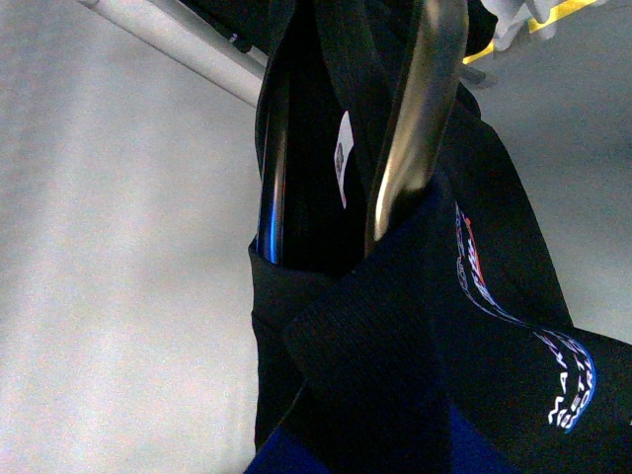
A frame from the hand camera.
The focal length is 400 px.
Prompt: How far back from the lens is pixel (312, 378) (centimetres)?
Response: roughly 6.5 cm

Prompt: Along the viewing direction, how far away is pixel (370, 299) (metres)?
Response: roughly 0.066 m

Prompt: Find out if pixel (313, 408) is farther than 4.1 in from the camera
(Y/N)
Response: N

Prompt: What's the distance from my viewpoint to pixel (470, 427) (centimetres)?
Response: roughly 6.3 cm

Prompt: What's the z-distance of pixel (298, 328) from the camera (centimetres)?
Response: roughly 6.6 cm

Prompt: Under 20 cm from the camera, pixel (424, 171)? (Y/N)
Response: Y

